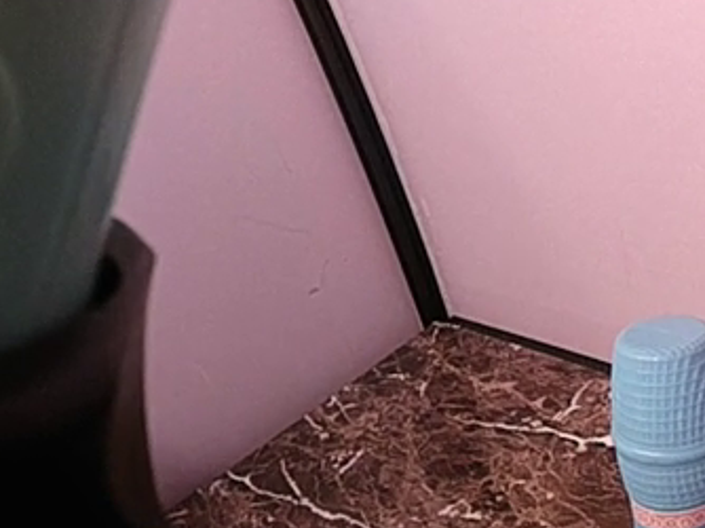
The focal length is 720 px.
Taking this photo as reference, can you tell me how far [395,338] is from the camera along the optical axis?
102.0cm

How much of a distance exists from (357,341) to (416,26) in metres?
0.427

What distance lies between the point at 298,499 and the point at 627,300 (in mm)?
401

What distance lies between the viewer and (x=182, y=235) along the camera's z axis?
82.0cm

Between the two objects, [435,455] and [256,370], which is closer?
[435,455]

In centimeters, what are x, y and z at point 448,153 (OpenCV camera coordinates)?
(11.3, -12.9, 83.7)

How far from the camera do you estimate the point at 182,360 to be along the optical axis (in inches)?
32.95

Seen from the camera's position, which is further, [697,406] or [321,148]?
[321,148]

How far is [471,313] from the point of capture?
0.967 meters

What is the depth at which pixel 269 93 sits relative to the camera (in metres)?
0.862

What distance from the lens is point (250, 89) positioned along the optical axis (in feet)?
2.778

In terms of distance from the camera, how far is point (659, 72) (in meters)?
0.555

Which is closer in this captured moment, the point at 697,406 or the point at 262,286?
the point at 697,406

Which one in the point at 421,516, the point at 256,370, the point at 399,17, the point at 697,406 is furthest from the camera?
the point at 256,370

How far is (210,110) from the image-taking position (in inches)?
32.28

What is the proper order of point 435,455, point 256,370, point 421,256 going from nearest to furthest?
point 435,455 < point 256,370 < point 421,256

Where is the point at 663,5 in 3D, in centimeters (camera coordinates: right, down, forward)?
(25.0, -20.6, 51.8)

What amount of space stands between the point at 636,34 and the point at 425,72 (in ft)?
0.945

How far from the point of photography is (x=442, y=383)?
2.751ft

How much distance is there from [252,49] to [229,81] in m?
0.051

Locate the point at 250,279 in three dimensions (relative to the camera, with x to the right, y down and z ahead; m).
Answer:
(-0.125, 0.019, 0.877)

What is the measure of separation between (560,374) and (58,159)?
776mm

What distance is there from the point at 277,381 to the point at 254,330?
7.8cm
